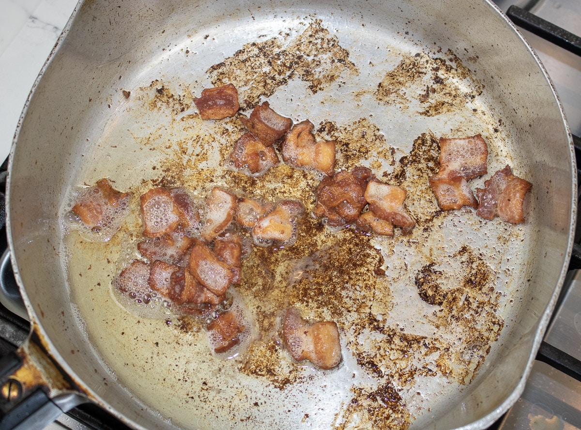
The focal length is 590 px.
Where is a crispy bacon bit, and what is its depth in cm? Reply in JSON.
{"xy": [459, 171], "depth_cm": 31.3}
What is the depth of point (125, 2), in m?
0.320
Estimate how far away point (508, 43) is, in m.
0.310
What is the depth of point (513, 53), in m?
0.310
